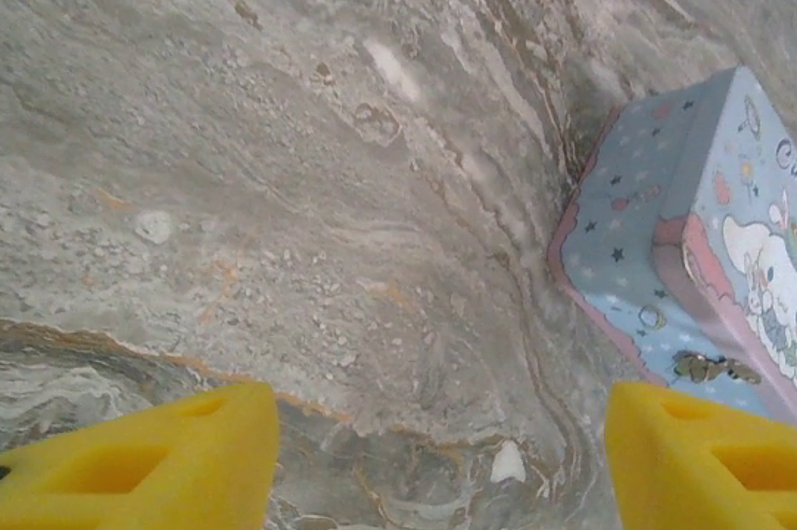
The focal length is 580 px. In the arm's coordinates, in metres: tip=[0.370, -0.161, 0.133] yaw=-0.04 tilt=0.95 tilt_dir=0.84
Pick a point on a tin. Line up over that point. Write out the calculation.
Tin: pixel (735, 242)
Spot straight below the gripper: (189, 370)
Gap right in the picture ~ 0.202 m
Gap up in the picture ~ 0.049 m
Picture right, in the arm's axes = (cos(yaw), sin(yaw)) = (cos(-0.04), sin(-0.04)) = (0.999, -0.040)
Picture up, in the arm's axes = (-sin(yaw), cos(yaw)) = (0.040, 0.999)
Move = gap right * picture right + gap up * picture up = 0.202 * (0.999, -0.040) + 0.049 * (0.040, 0.999) = (0.204, 0.041) m
Target = tip + move = (0.370, -0.161) + (0.204, 0.041) = (0.574, -0.120) m
Distance to move = sqrt(0.204**2 + 0.041**2) = 0.208 m
Lined up already (within 0.02 m)? 0.208 >= 0.02, so no
